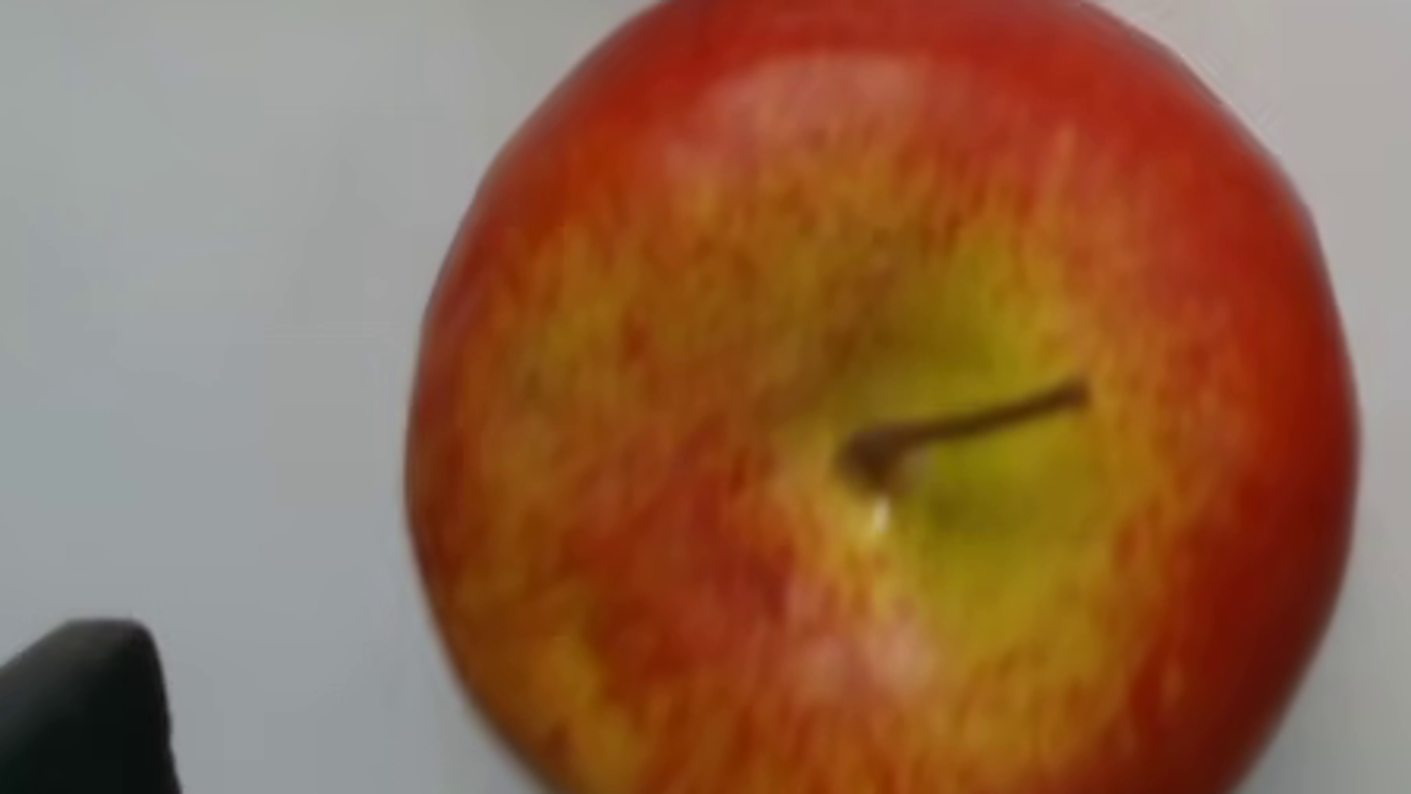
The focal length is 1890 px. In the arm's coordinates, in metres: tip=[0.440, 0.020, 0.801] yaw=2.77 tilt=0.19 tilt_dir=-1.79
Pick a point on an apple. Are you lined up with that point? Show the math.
Apple: pixel (880, 426)
Going straight down, the gripper lands at: (941, 544)
Gap right in the image: about -0.005 m
Gap up in the image: about 0.007 m
Image right, in the arm's axes = (cos(yaw), sin(yaw)) = (cos(2.77), sin(2.77)) = (-0.932, 0.363)
Image up, in the arm's axes = (-sin(yaw), cos(yaw)) = (-0.363, -0.932)
Move = gap right * image right + gap up * image up = -0.005 * (-0.932, 0.363) + 0.007 * (-0.363, -0.932) = (0.002, -0.008) m
Target = tip + move = (0.440, 0.020) + (0.002, -0.008) = (0.442, 0.012) m
Distance to move = sqrt(0.002^2 + (-0.008)^2) = 0.008 m
Lined up (within 0.02 m)? 0.008 < 0.02, so yes
